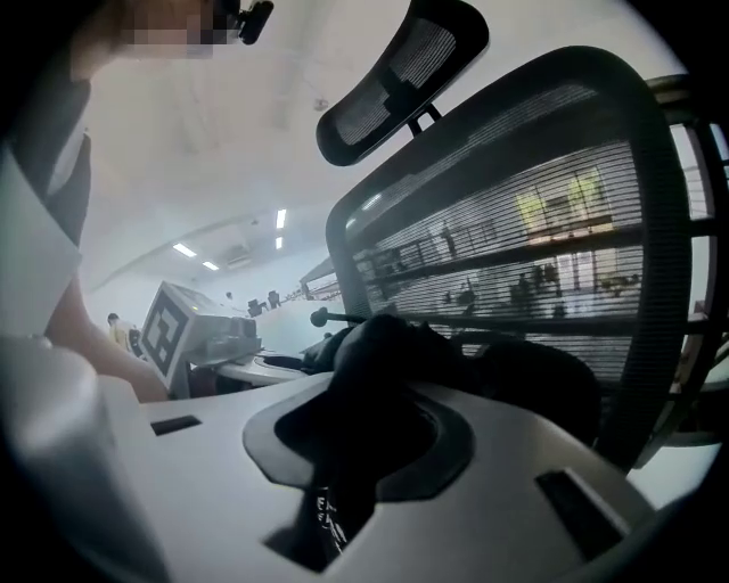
| deeper of pixel (x=283, y=260) and pixel (x=211, y=264) | pixel (x=283, y=260) |
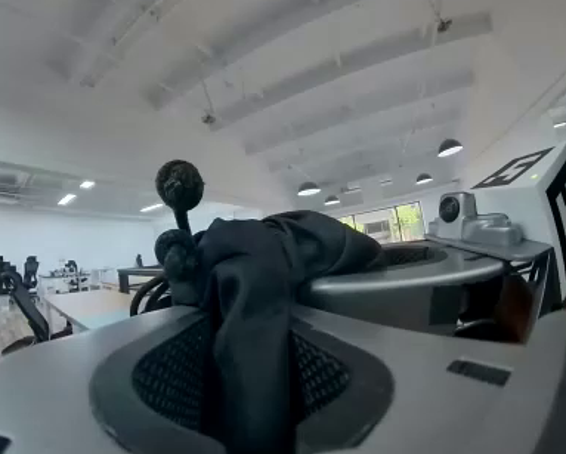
| deeper of pixel (x=191, y=151) and pixel (x=266, y=164) | pixel (x=266, y=164) |
